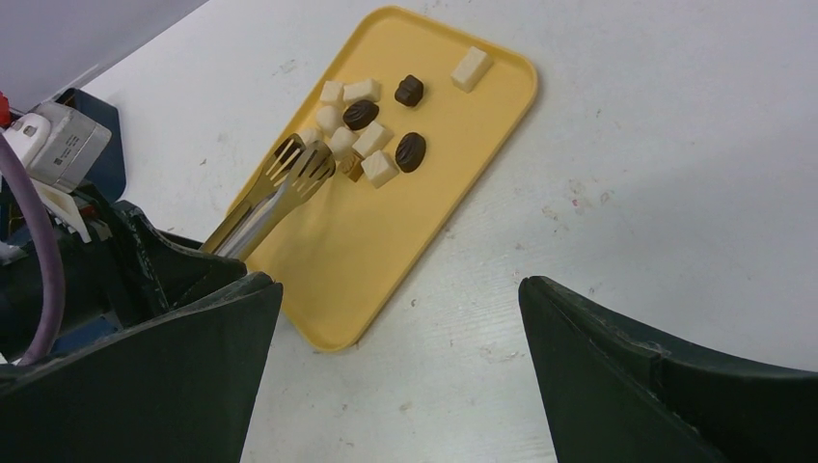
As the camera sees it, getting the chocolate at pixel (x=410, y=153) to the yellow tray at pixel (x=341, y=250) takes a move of 6 centimetres to the left, 9 centimetres down and 2 centimetres forward.
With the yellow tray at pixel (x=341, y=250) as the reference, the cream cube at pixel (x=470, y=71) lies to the right in the picture.
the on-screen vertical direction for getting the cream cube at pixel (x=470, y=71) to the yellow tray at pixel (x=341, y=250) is down
